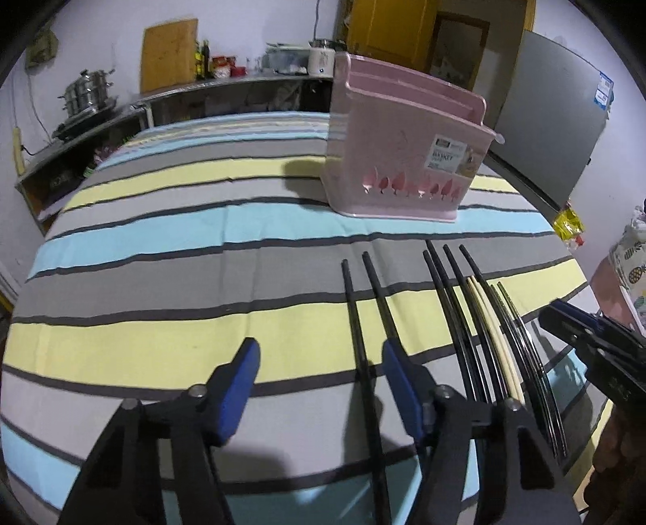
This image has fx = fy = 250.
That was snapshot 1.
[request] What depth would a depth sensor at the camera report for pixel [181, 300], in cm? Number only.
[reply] 14
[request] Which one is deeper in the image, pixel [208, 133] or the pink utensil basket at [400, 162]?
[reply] pixel [208, 133]
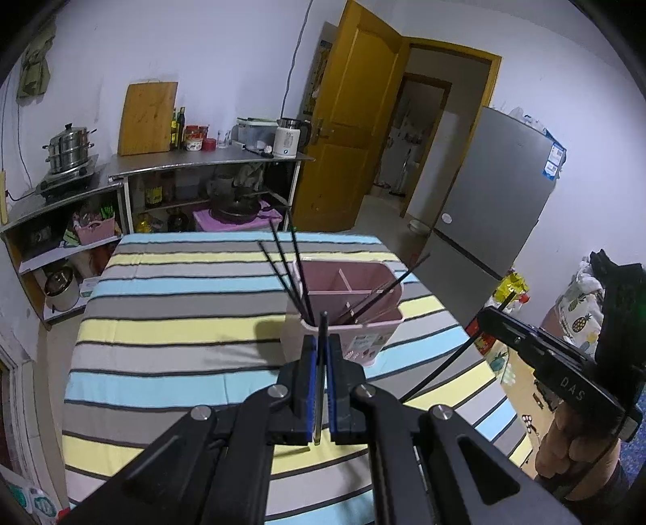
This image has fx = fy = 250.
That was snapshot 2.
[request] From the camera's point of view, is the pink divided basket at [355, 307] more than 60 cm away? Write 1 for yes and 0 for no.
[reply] 0
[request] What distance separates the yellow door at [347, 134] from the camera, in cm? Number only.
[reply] 162
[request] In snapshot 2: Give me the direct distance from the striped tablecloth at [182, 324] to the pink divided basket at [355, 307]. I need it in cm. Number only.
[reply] 27
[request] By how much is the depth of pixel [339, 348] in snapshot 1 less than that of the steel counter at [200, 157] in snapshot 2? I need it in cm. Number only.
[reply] 94
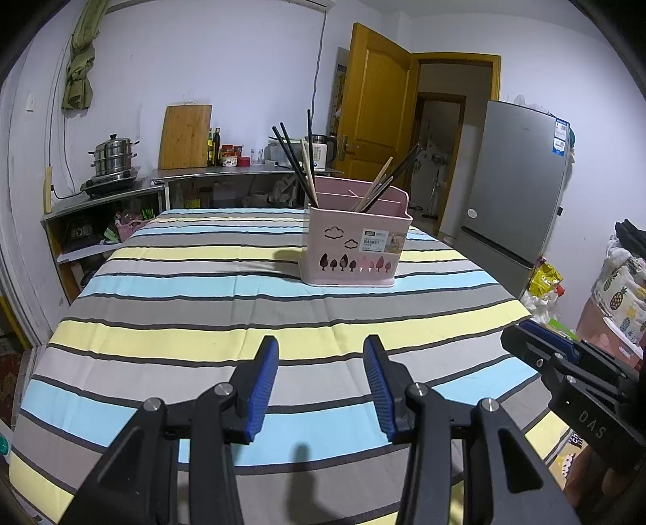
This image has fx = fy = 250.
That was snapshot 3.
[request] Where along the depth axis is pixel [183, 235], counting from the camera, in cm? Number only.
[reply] 43
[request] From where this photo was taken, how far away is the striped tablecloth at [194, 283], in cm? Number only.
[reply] 31
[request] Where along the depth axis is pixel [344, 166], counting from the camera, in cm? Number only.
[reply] 168
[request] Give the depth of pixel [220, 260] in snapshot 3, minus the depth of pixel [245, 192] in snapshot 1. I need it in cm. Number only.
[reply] 15
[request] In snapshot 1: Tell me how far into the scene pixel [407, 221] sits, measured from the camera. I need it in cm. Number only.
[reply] 22
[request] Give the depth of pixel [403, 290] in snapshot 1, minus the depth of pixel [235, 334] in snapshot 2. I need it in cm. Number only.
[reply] -20
